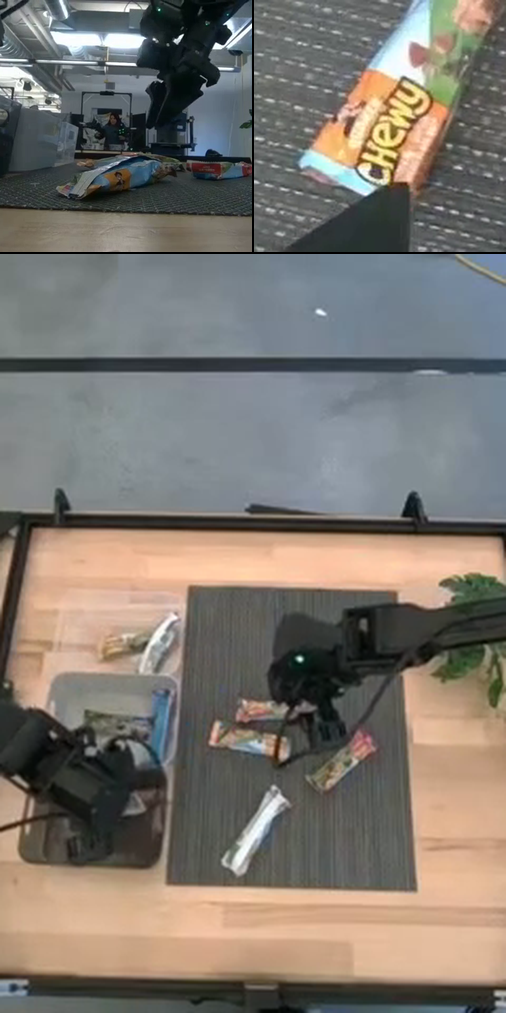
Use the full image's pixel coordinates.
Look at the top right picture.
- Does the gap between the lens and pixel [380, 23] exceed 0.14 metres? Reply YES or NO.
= YES
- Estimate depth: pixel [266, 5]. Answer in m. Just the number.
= 0.192
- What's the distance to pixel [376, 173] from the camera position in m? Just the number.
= 0.160
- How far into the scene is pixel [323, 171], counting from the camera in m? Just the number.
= 0.165
